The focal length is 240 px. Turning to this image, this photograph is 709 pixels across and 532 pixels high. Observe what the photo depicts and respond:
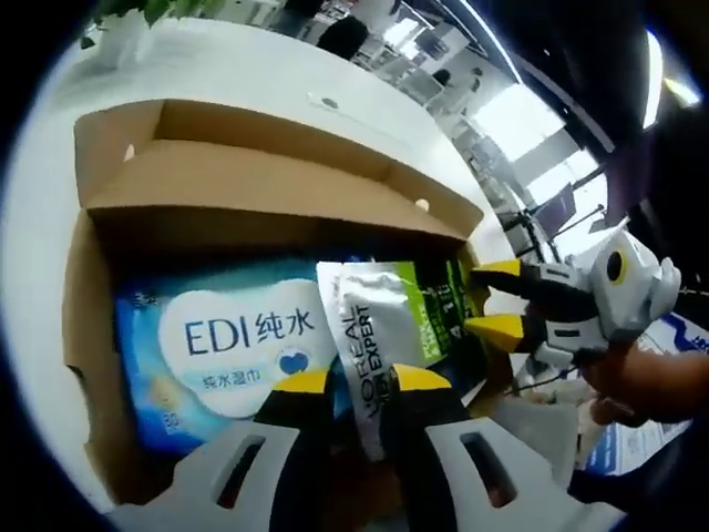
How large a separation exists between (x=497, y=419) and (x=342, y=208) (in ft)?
1.242

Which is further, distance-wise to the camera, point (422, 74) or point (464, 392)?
point (422, 74)

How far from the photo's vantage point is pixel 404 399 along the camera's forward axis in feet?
0.248

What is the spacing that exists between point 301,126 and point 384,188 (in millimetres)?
126

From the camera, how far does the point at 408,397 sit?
0.077m

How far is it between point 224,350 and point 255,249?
2.32 inches

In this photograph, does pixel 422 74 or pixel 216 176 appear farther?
pixel 422 74

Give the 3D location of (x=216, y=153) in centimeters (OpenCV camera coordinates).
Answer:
(-12.0, -9.0, 14.8)

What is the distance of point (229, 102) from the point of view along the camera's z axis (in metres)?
0.230

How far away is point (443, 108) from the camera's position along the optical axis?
271.0 centimetres

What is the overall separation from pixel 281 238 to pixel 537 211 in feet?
3.194

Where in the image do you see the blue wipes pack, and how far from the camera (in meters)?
[211, 355], 0.098 meters

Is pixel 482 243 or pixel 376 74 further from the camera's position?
pixel 376 74

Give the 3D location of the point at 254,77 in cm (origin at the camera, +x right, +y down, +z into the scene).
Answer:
(-19.9, -34.1, 28.8)

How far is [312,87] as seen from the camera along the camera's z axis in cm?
38.7

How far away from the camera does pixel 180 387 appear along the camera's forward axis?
0.082 m

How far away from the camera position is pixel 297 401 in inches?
2.75

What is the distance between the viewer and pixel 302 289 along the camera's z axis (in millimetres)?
139
